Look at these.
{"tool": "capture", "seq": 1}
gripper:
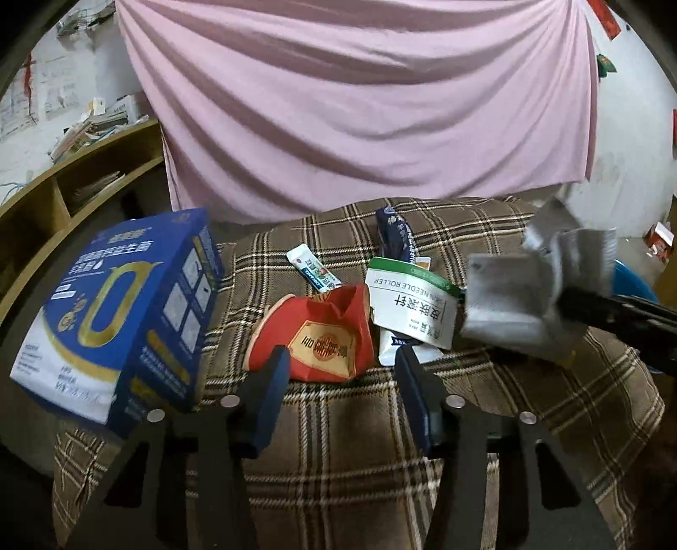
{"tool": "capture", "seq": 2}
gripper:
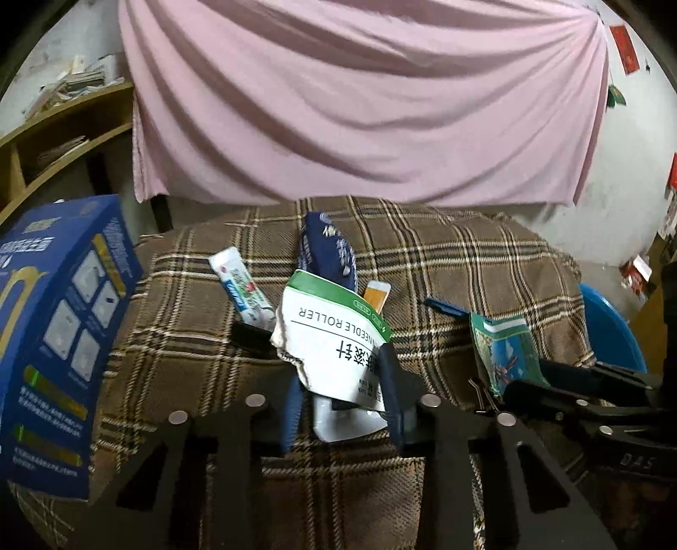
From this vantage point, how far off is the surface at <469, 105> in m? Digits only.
0.622
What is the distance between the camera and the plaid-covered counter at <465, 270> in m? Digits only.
0.188
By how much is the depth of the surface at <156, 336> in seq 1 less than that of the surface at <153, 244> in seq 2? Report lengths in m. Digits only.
0.065
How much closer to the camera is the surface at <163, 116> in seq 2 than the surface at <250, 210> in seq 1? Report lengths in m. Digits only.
0.313
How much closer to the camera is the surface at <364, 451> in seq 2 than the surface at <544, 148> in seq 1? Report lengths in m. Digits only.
0.601
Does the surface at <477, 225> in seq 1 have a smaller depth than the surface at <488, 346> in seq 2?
no
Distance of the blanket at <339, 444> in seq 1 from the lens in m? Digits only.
0.119
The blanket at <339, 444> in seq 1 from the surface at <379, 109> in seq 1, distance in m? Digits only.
0.860
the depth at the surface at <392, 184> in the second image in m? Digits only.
0.781
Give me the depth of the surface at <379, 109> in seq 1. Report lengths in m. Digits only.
0.680
